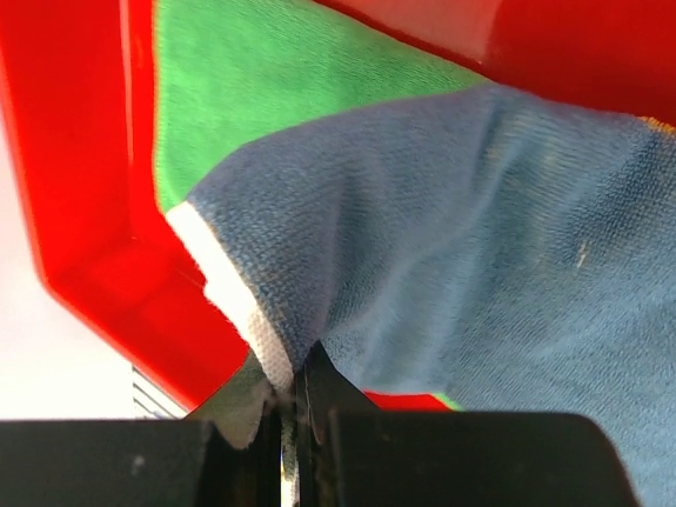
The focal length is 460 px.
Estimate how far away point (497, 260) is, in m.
0.17
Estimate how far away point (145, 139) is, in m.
0.31
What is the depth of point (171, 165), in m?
0.28
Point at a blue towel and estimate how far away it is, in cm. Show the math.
Location: (470, 244)
Edges: (415, 392), (526, 93)
Size in the image = √((526 - 415)² + (392 - 93)²) = 319 px
Actual size ≈ 12.5 cm
Depth = focal length · actual size / size in the image = 460 · 12.5 / 319 = 18.0 cm
